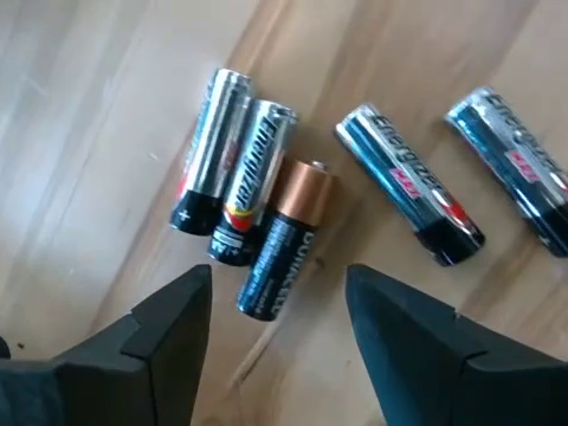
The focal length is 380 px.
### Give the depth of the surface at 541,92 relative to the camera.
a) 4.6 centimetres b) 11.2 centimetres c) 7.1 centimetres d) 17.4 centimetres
b

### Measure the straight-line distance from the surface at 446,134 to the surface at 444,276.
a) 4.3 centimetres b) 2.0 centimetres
a

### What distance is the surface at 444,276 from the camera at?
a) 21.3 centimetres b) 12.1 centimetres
b

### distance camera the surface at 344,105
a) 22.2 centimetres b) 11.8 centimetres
b

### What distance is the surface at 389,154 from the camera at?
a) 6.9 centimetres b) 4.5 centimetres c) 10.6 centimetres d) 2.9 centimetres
c

